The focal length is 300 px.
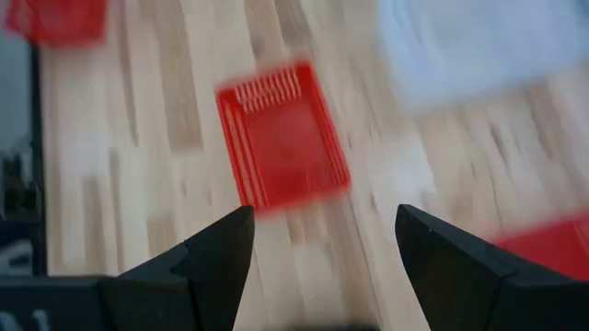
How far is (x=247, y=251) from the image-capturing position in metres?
0.098

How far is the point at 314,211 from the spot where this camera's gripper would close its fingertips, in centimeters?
24.6

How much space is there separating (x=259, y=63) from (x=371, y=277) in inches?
11.86

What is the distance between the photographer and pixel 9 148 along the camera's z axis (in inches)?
16.44

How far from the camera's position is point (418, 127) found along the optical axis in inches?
14.02

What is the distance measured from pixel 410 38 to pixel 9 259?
578 millimetres

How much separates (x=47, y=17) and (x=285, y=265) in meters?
0.518

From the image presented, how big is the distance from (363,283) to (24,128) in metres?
0.519

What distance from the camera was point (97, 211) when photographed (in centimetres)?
39.1

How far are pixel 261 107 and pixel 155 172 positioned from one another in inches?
6.47

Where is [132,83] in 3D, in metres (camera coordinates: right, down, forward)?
(-0.236, -0.121, 0.424)

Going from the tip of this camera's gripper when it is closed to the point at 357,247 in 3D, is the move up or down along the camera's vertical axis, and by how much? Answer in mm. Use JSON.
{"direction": "down", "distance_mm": 72}

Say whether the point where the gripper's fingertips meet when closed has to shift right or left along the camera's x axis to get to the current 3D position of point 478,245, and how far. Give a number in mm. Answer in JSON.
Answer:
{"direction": "right", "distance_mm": 33}

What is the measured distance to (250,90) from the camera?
353 mm

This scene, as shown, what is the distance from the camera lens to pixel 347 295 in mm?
330

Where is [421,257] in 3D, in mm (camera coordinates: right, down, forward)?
(36, 26, 87)

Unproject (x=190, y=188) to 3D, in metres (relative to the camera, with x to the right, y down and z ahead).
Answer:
(-0.137, 0.026, 0.379)

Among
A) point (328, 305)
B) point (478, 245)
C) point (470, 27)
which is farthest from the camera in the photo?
point (470, 27)

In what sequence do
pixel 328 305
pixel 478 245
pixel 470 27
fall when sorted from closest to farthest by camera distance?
pixel 478 245
pixel 328 305
pixel 470 27

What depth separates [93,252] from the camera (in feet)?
1.248

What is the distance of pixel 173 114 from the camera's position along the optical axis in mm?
404

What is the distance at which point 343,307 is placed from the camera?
328 mm

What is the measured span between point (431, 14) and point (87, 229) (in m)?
0.527

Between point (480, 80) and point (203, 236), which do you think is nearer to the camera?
point (203, 236)

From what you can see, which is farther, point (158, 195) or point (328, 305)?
point (158, 195)

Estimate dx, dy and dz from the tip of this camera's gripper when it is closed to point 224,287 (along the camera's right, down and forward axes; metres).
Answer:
(-0.030, 0.013, -0.032)

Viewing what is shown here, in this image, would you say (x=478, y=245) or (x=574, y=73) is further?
(x=574, y=73)
